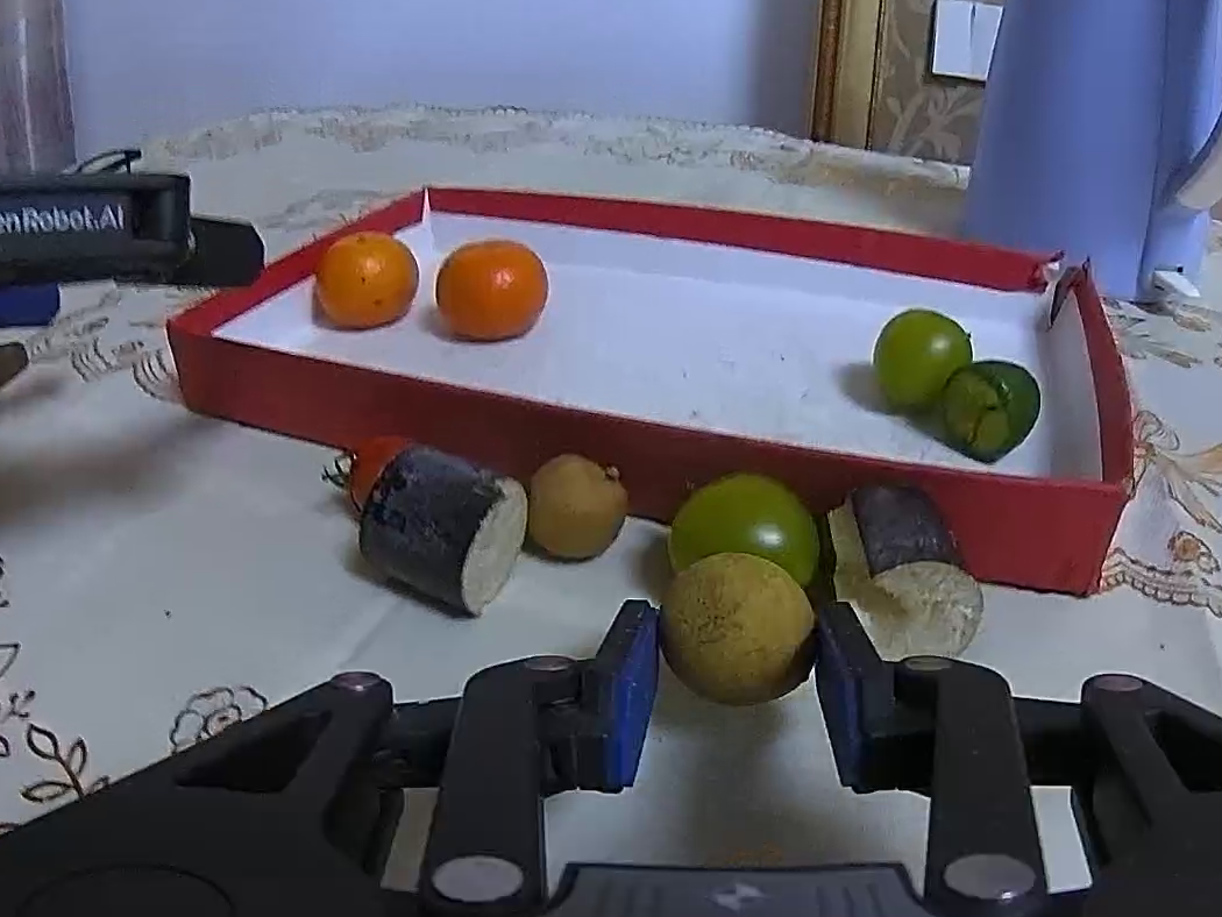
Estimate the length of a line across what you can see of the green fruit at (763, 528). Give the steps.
True size ≈ 3.4 cm
Edges: (674, 517), (818, 536)
Apparent size = √((818 - 674)² + (536 - 517)²) = 145 px
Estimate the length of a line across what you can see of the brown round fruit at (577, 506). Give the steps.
True size ≈ 2.7 cm
Edges: (576, 560), (579, 457)
Apparent size = √((579 - 576)² + (560 - 457)²) = 103 px
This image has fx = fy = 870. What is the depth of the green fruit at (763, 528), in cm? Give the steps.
Depth = focal length × true size / apparent size = 870 × 3.4 / 145 = 20.4 cm
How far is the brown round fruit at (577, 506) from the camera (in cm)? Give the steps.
Depth = focal length × true size / apparent size = 870 × 2.7 / 103 = 22.8 cm
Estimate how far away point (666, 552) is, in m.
0.229
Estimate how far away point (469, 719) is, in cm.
8.1
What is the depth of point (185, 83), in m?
1.077
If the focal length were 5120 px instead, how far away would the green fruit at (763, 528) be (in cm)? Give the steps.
Depth = focal length × true size / apparent size = 5120 × 3.4 / 145 = 120.1 cm
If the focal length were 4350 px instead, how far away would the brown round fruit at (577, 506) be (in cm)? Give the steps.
Depth = focal length × true size / apparent size = 4350 × 2.7 / 103 = 114.0 cm
